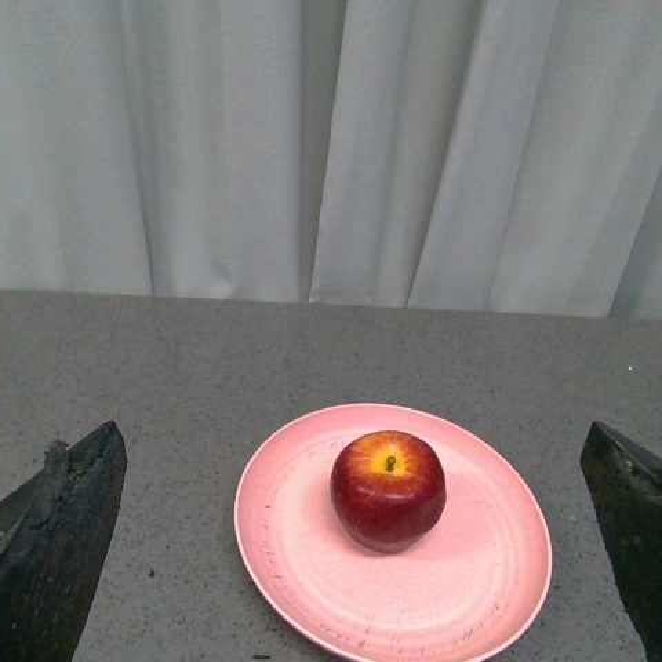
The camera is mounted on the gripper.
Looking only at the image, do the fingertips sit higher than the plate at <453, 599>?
Yes.
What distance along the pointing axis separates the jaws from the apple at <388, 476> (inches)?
8 in.
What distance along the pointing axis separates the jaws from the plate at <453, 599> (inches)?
6 in.
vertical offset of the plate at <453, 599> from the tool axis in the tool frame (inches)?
11 in down.
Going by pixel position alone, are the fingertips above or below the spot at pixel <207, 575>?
Above.
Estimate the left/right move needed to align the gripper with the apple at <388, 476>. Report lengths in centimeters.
5 cm to the right.
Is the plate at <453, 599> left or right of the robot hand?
Right.
